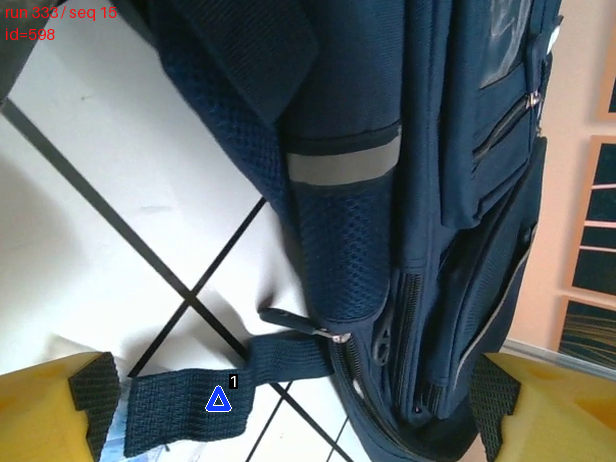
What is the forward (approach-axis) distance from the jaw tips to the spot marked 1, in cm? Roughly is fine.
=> about 3 cm
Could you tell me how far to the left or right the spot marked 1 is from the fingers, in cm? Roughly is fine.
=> 3 cm to the left
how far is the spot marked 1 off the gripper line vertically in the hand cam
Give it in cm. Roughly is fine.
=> 5 cm down
